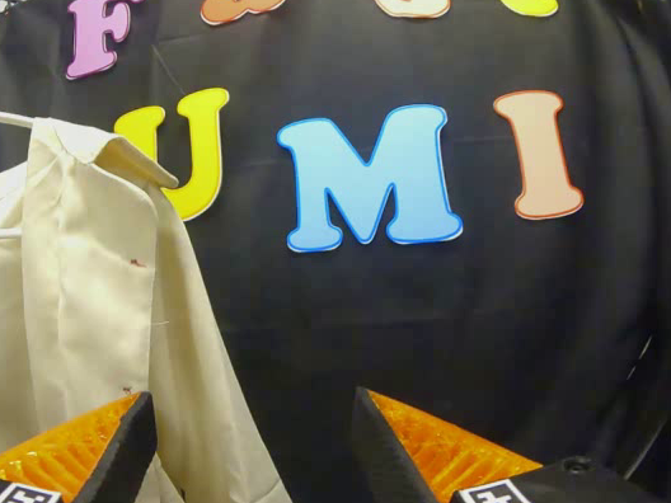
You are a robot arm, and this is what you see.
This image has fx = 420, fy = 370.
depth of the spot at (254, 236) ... 787 millimetres
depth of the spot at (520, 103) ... 716 millimetres
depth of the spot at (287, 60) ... 758 millimetres
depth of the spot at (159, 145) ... 793 millimetres
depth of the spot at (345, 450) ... 823 millimetres
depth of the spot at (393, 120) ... 745 millimetres
